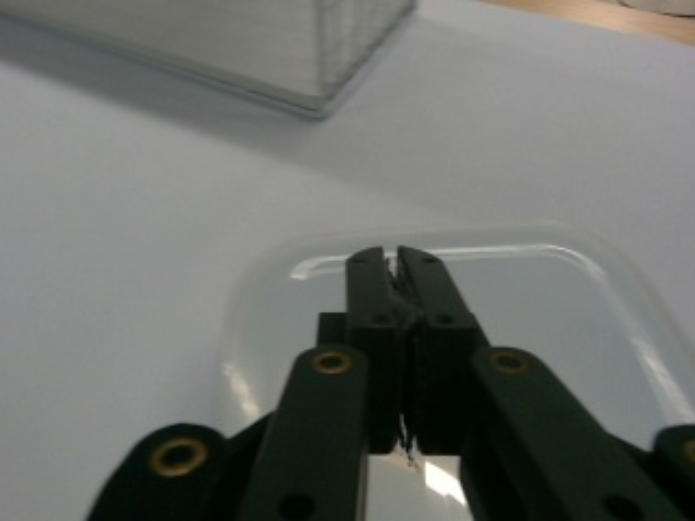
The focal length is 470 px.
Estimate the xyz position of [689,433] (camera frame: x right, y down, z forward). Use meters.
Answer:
(0.043, 0.022, 0.058)

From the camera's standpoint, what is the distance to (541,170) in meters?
0.27

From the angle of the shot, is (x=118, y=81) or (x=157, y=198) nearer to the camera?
(x=157, y=198)

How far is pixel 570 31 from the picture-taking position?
0.36 meters

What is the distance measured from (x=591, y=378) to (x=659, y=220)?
0.11 meters

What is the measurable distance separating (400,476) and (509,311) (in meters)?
0.09

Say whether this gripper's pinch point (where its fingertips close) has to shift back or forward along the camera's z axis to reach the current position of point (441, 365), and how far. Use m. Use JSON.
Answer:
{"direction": "back", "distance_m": 0.036}

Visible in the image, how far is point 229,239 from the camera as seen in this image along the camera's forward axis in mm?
235

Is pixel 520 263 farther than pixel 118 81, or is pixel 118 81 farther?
pixel 118 81

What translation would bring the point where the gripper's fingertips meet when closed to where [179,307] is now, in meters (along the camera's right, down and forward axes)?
(-0.085, 0.014, 0.100)

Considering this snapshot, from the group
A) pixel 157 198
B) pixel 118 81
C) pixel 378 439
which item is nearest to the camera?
pixel 378 439

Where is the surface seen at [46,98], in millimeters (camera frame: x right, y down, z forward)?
(-194, -105, 304)

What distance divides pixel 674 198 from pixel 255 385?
9.54 inches

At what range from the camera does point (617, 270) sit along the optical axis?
0.748 feet

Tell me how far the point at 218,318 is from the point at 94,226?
3.50 inches

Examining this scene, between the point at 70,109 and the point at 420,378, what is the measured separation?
1.017 feet

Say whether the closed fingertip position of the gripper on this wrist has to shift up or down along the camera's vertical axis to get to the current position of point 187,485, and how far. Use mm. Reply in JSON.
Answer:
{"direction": "down", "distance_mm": 18}

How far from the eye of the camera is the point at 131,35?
320mm

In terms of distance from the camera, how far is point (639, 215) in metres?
0.25

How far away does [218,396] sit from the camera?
18.7 centimetres

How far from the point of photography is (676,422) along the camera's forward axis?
185 mm

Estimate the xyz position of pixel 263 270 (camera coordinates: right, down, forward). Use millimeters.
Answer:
(-39, 5, 224)

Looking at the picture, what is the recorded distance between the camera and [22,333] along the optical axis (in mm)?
203

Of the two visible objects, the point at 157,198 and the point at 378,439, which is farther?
the point at 157,198

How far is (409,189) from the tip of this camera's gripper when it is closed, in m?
0.15

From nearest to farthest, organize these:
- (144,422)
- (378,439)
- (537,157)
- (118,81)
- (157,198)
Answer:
(378,439)
(144,422)
(157,198)
(537,157)
(118,81)

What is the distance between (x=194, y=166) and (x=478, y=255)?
16.3 centimetres
